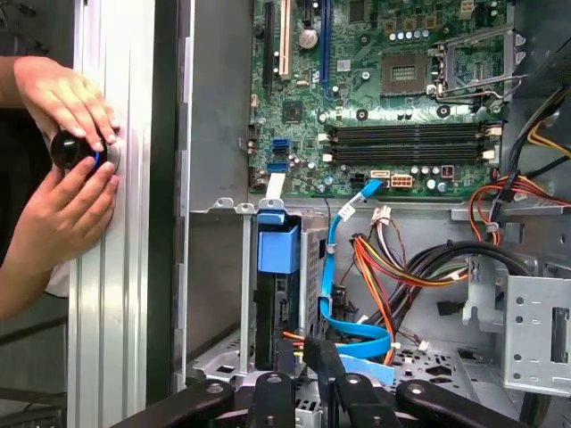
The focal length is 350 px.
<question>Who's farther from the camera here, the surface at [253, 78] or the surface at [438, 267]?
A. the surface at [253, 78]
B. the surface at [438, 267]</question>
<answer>A</answer>
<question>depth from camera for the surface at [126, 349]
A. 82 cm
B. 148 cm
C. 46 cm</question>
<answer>C</answer>
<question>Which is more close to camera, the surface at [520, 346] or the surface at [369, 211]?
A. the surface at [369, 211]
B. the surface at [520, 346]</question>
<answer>B</answer>
